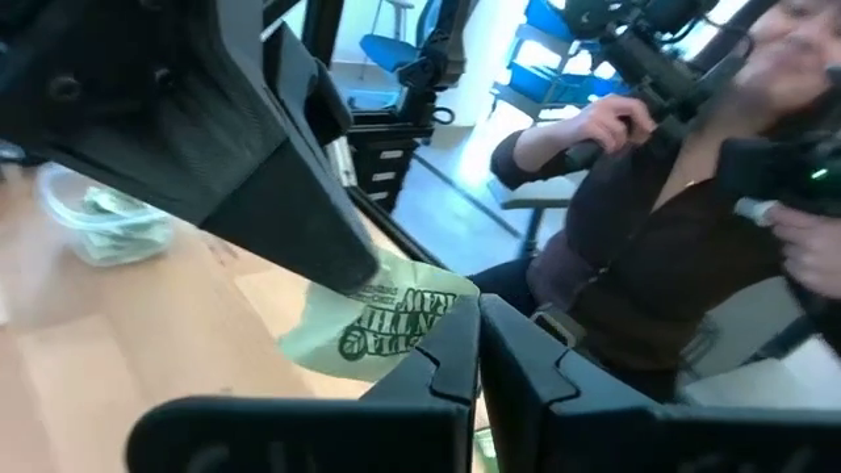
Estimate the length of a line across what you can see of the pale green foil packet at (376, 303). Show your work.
Actual size ≈ 4.2 cm
Edge pixels: (304, 367), (423, 264)
Apparent size = √((423 - 304)² + (367 - 264)²) = 157 px
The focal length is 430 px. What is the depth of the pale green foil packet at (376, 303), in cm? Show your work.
Depth = focal length · actual size / apparent size = 430 · 4.2 / 157 = 11.5 cm
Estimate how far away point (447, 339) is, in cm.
7.8
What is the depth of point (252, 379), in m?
0.31
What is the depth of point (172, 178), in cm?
9.6
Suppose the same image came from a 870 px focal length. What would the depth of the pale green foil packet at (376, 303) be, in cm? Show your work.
Depth = focal length · actual size / apparent size = 870 · 4.2 / 157 = 23.3 cm
